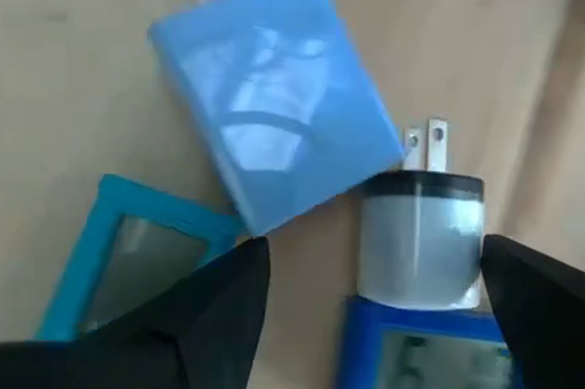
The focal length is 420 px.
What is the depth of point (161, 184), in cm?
11.7
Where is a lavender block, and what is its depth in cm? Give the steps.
Position in the image: (278, 88)
Edge pixels: (201, 132), (356, 53)
Size in the image = √((356 - 201)² + (132 - 53)²) = 174 px
Physical size ≈ 4.4 cm
Depth = focal length × physical size / size in the image = 420 × 4.4 / 174 = 10.6 cm
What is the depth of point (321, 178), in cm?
10.2
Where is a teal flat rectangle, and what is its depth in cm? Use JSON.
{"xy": [116, 269], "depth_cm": 10.5}
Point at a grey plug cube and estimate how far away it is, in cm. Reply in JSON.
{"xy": [420, 237], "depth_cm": 10.5}
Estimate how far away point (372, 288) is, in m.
0.114
